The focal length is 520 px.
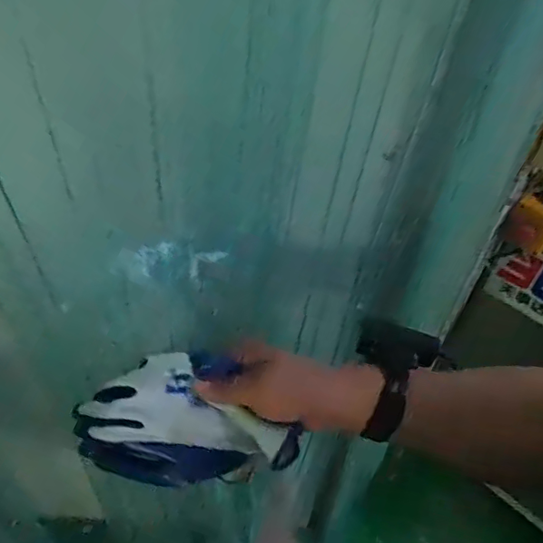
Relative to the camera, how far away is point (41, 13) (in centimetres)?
54.0

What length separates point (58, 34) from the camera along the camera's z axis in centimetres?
55.2

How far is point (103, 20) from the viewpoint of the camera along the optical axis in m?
0.515

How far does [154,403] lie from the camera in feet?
1.289

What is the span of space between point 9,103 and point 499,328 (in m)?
0.986

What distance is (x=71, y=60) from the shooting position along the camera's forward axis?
0.573 m

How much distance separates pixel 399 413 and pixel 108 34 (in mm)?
455

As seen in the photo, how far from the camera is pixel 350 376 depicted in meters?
0.437

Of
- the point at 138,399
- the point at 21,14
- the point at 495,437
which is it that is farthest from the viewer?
the point at 21,14

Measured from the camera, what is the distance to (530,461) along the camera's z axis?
46.0 cm

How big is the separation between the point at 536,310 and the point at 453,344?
18.6cm

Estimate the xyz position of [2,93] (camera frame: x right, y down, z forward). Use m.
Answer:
(-0.324, -0.211, 0.628)

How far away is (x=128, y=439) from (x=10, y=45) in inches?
18.12

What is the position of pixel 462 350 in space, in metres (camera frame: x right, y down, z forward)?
(0.424, 0.179, 1.159)

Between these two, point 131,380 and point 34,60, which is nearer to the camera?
point 131,380

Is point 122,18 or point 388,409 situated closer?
point 388,409

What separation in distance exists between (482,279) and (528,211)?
0.711ft

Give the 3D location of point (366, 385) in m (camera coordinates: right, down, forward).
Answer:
(0.080, 0.097, 0.434)

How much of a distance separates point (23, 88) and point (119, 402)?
1.404ft

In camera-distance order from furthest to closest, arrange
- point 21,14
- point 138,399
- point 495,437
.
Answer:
point 21,14, point 495,437, point 138,399

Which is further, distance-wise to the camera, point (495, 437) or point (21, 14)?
point (21, 14)

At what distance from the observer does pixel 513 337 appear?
1.111 m

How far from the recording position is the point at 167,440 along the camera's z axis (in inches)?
15.38
